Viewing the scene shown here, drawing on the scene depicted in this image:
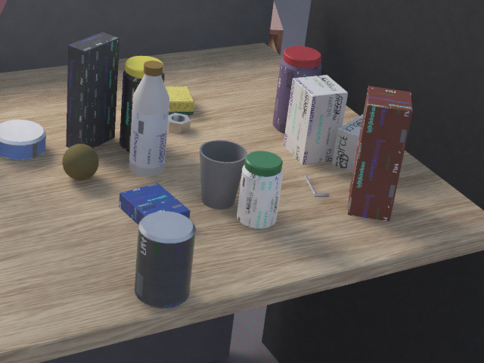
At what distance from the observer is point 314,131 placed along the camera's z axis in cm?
171.9

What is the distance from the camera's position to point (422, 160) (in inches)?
78.20

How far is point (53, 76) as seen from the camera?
1.945 metres

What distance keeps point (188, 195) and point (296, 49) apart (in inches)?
14.08

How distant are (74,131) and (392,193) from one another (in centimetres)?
52.5

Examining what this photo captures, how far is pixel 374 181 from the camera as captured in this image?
62.28 inches

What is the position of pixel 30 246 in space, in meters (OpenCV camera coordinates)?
(-0.297, 0.091, 1.452)

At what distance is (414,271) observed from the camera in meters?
2.065

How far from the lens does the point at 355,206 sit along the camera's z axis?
5.273 feet

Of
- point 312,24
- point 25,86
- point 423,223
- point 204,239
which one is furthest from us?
point 312,24

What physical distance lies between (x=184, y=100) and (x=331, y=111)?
0.288 metres

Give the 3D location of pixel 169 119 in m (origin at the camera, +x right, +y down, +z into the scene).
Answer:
(-0.125, -0.107, 1.792)

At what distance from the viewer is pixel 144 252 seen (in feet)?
4.339

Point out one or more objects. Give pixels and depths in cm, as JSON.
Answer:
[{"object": "bottle", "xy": [149, 122], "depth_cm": 160.7}]

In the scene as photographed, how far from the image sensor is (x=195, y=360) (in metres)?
2.578

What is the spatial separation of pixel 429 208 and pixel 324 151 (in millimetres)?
207

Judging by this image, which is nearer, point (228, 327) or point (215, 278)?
point (215, 278)

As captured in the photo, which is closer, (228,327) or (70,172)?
(70,172)
